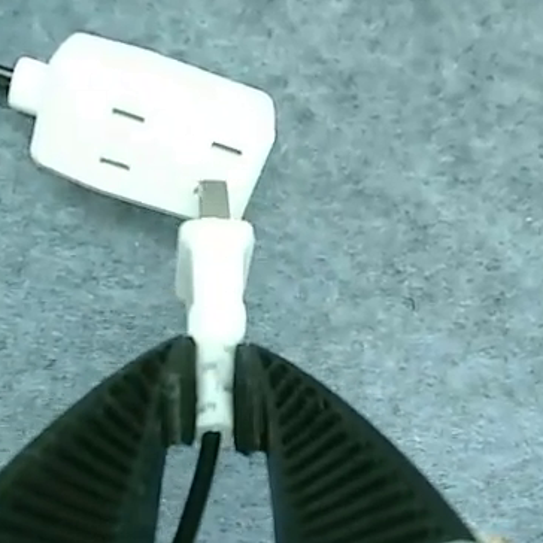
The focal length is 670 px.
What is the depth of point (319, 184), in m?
0.17
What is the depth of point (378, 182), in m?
0.17
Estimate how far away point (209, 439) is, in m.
0.12
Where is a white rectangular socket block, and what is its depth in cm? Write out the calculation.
Location: (135, 126)
Opposite edges: (11, 83), (262, 166)
Size in the image = √((262 − 11)² + (166 − 83)²) = 264 px
True size ≈ 5.5 cm
Distance = focal length × true size ÷ size in the image = 670 × 5.5 ÷ 264 = 14.0 cm
